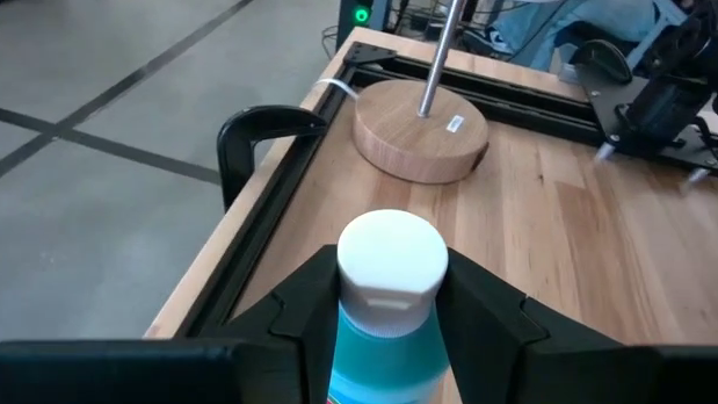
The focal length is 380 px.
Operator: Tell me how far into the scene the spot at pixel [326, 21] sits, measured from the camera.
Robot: It's about 281.3 centimetres away.
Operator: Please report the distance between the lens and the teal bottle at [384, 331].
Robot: Looks like 9.7 centimetres.
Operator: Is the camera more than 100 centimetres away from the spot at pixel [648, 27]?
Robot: Yes.
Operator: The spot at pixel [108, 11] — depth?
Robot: 243.0 centimetres from the camera.
